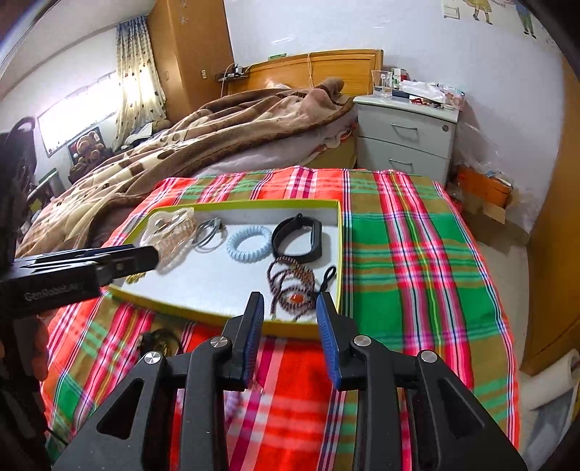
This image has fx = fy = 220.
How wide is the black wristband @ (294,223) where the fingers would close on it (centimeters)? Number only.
5.3
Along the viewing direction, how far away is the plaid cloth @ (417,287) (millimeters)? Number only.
181
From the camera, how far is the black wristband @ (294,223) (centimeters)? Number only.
25.4
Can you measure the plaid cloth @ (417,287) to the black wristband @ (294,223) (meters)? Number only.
0.149
